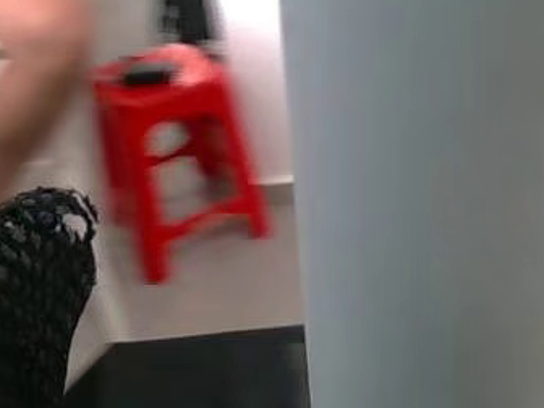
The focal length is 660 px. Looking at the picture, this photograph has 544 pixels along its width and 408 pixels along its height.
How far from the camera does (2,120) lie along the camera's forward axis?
2.903 ft

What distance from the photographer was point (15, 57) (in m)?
0.845

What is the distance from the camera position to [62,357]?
0.076 metres

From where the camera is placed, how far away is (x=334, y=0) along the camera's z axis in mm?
61

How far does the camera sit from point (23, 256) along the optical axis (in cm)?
7.7

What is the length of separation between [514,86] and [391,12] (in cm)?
1.4

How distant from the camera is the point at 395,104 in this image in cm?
6.5

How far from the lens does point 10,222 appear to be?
8.1 centimetres

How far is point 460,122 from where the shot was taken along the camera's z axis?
0.065m

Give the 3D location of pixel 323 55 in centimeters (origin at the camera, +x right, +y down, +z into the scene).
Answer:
(0.5, -1.5, 6.4)

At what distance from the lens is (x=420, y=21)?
0.192ft

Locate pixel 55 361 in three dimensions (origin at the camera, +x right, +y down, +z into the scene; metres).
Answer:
(-0.025, 0.018, 0.074)

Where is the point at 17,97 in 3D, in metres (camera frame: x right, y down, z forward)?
(-0.350, -0.146, 0.868)
